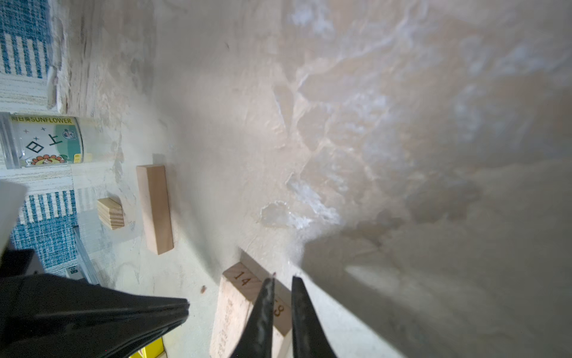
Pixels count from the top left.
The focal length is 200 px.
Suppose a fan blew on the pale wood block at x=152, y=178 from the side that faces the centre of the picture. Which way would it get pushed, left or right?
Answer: left
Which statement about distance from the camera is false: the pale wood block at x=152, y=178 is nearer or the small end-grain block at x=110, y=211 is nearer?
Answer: the small end-grain block is nearer
